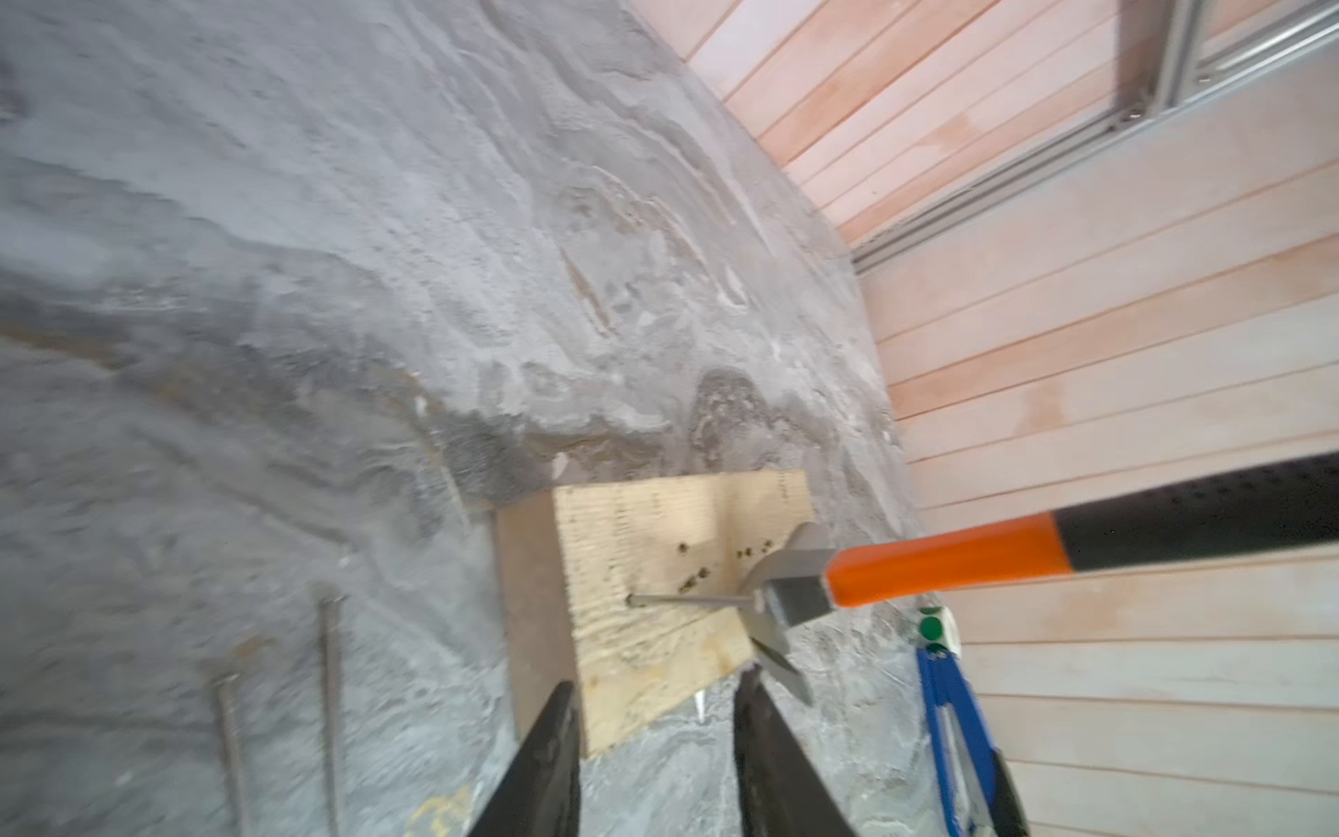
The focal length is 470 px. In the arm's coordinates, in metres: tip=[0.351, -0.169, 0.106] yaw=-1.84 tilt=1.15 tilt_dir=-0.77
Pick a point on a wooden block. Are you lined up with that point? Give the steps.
Wooden block: pixel (593, 545)
Where the gripper would land if it went straight down: (455, 688)
Offset right in the image ≈ 0.021 m
Offset up in the image ≈ 0.040 m
Image right, in the arm's axes = (cos(yaw), sin(yaw)) = (cos(-1.84), sin(-1.84)) = (-0.266, -0.964)
Image up, in the arm's axes = (-sin(yaw), cos(yaw)) = (0.964, -0.266)
Move = offset right × image right + offset up × image up = 0.021 × (-0.266, -0.964) + 0.040 × (0.964, -0.266) = (0.033, -0.031) m
New position = tip + move = (0.351, -0.169) + (0.033, -0.031) = (0.384, -0.200) m
Length of the move = √(0.033² + (-0.031)²) = 0.045 m
Lined up (within 0.02 m)? 0.045 ≥ 0.02, so no
